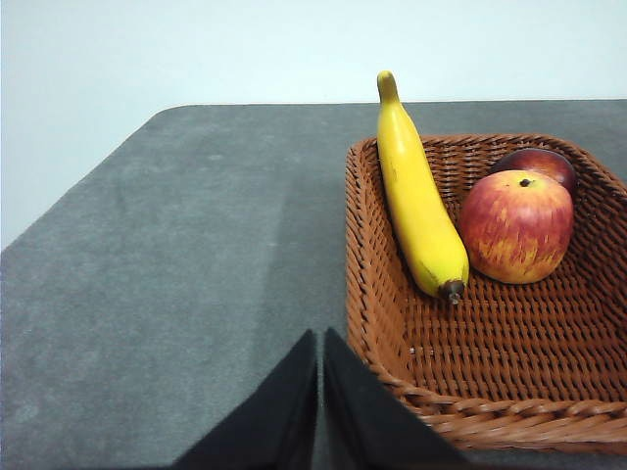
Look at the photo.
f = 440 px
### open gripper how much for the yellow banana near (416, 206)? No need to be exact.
37mm

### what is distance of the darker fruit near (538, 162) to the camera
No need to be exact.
328mm

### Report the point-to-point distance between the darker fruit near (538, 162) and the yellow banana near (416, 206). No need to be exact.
98mm

